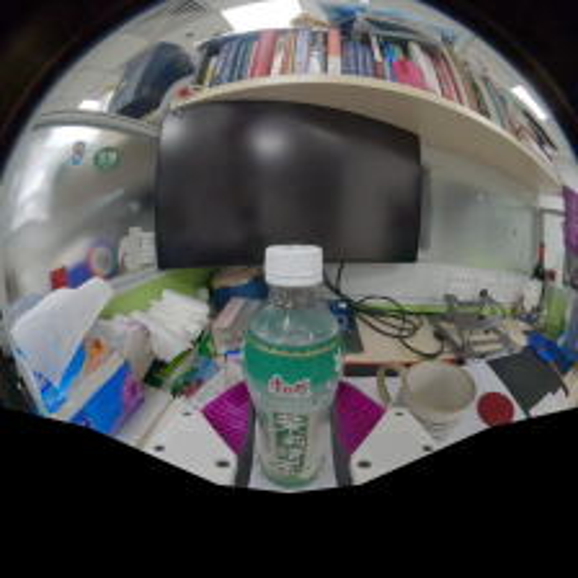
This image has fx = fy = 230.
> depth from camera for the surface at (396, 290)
543 millimetres
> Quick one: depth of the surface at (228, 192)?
359 millimetres
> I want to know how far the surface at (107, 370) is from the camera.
160 millimetres
